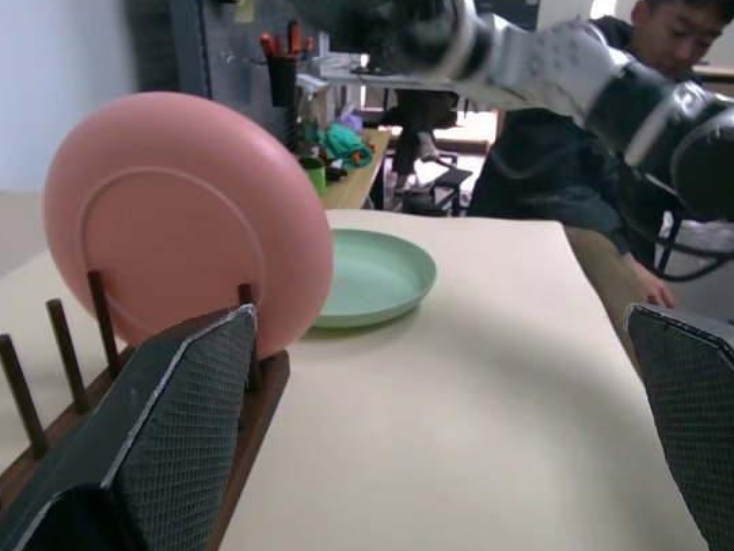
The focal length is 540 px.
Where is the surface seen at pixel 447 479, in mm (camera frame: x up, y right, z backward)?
(-118, 46, -306)

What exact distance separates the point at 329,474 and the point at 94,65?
96.3 centimetres

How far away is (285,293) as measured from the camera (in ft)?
1.094

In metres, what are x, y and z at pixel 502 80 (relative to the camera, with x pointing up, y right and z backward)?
(0.150, 0.105, -0.406)

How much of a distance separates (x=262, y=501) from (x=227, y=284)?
12.8 cm

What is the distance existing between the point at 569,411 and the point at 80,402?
1.034 ft

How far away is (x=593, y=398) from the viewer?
0.372 m

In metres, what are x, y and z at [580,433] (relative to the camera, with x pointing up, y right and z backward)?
(-0.103, 0.138, -0.339)

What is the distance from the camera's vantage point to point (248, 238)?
12.40 inches

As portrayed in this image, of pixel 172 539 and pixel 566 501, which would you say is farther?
pixel 566 501

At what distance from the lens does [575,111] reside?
1.283 ft

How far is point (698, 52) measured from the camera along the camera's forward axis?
3.001ft

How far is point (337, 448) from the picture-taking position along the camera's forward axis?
32.9 cm

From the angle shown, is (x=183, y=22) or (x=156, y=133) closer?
(x=156, y=133)

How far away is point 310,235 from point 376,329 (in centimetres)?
16.5

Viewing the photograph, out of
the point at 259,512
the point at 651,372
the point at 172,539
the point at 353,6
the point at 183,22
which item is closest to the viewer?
the point at 172,539

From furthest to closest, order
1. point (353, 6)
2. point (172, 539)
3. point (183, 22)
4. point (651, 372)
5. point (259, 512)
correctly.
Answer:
point (183, 22), point (353, 6), point (259, 512), point (651, 372), point (172, 539)

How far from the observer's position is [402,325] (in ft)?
1.534

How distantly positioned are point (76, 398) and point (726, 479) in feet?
1.146

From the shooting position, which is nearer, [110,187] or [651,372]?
[651,372]

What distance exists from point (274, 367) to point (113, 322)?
11.0 cm

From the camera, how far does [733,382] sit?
0.069 meters

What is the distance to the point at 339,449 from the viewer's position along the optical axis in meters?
0.328
